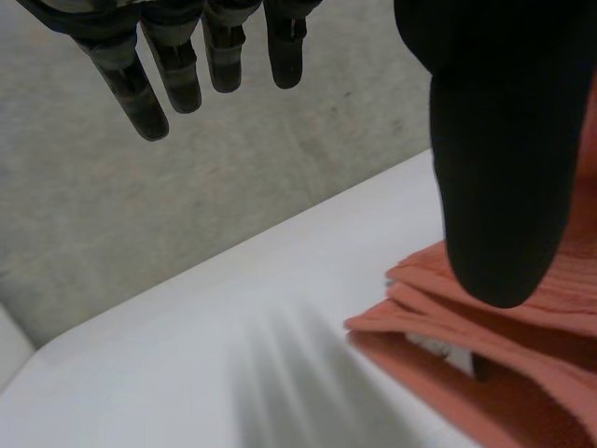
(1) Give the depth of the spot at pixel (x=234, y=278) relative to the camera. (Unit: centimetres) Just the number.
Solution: 53.0
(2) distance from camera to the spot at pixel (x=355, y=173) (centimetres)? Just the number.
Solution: 73.3
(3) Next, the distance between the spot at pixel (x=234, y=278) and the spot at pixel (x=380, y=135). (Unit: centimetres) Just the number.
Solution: 41.4
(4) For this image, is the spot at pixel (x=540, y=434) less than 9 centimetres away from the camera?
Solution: No
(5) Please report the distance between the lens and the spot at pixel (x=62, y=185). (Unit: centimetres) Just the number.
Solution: 60.0
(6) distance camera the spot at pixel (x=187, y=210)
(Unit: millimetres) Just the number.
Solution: 661
